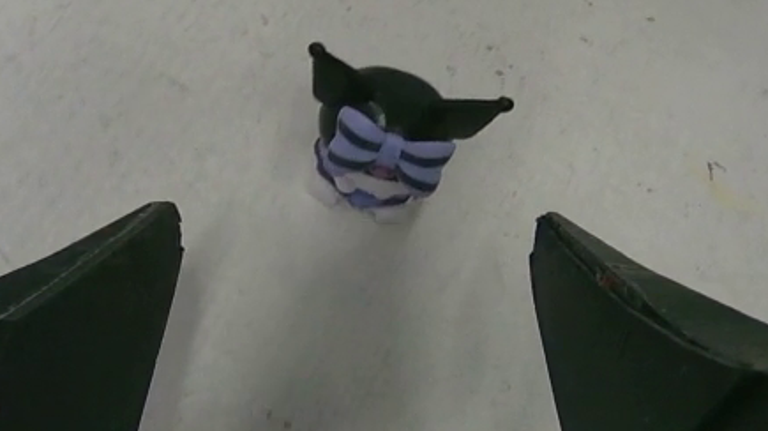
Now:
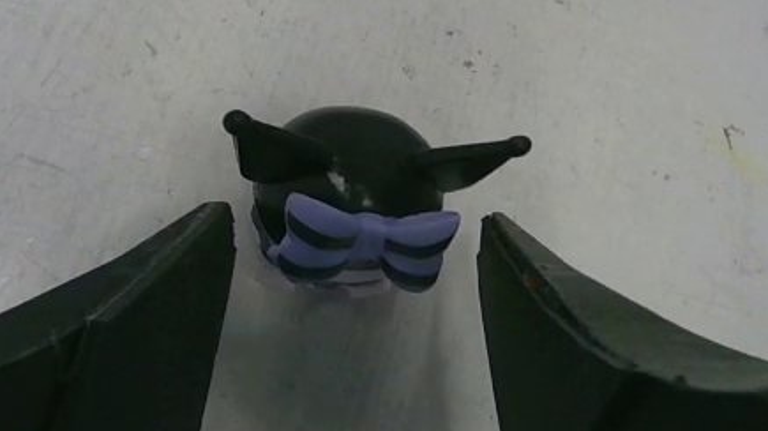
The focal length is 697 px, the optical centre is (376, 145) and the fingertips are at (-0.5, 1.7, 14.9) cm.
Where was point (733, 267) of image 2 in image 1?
[694, 273]
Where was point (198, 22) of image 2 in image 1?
[301, 7]
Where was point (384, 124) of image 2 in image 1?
[415, 81]
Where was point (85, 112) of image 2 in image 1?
[211, 54]
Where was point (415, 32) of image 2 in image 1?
[462, 42]
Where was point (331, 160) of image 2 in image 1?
[375, 93]
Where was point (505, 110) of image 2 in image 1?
[523, 113]
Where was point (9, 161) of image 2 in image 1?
[154, 78]
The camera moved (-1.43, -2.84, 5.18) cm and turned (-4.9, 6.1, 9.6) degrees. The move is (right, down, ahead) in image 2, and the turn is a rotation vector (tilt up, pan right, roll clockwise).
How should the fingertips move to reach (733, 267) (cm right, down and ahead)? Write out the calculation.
Same point in image 1: (694, 273)
Lens distortion: small
With the camera's turn undone = (694, 273) rotated by (4.9, -6.1, -9.6) degrees = (617, 163)
Disparity in x = 617 − 733 = -116 px
Pixels from centre = 617 − 376 = 241 px
Depth = (focal length × move right − pixels from centre × move ahead) / disparity = (697 × (-1.43) − 241 × 5.18) / (-116) = (-996.71 − 1248.38) / (-116) = -2245.09 / (-116) = 19.4 cm
Right of the camera ≈ 10.1 cm
Down from the camera ≈ 3.4 cm
From the fingertips = (right, down, depth) − fingertips = (10.1, 3.4, 19.4) − (-0.5, 1.7, 14.9) = (10.6, 1.7, 4.5) cm
Is that point where the fingertips would close? no
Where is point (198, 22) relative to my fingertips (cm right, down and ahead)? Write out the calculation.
Same point in image 1: (301, 7)
Lens distortion: small
With the camera's turn undone = (301, 7) rotated by (4.9, -6.1, -9.6) degrees = (195, -38)
Disparity in y = -38 − 22 = -60 px
Pixels from centre = -38 − 145 = -183 px
Depth = (focal length × move down − pixels from centre × move ahead) / disparity = (697 × (-2.84) − (-183) × 5.18) / (-60) = (-1979.48 − (-947.94)) / (-60) = -1031.54 / (-60) = 17.2 cm
Right of the camera = (x − centre x) × depth / focal length = (198 − 376) × 17.2 / 697 = -4.4 cm
Down from the camera = (y − centre y) × depth / focal length = (22 − 145) × 17.2 / 697 = -3.0 cm
From the fingertips = (right, down, depth) − fingertips = (-4.4, -3.0, 17.2) − (-0.5, 1.7, 14.9) = (-3.9, -4.7, 2.3) cm
Is that point where the fingertips would close? no
